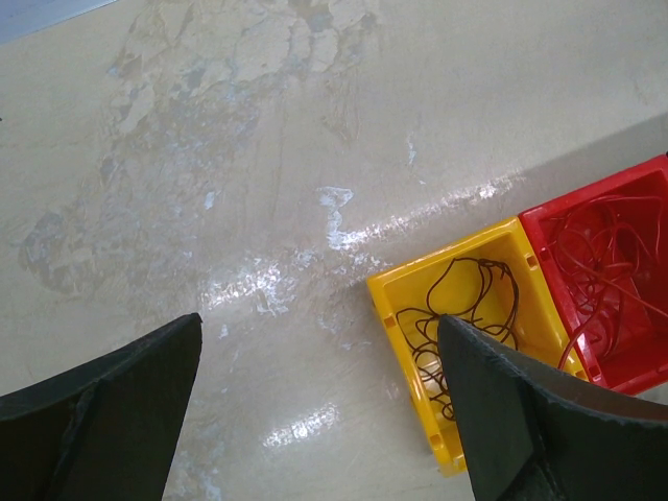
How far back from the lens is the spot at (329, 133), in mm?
370 mm
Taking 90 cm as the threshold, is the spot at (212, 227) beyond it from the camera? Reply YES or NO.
NO
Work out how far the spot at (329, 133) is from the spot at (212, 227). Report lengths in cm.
13.6 cm
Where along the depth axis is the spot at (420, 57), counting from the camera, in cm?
37.5 cm
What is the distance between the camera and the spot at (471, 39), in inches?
14.8 in
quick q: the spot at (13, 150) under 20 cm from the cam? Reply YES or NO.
NO
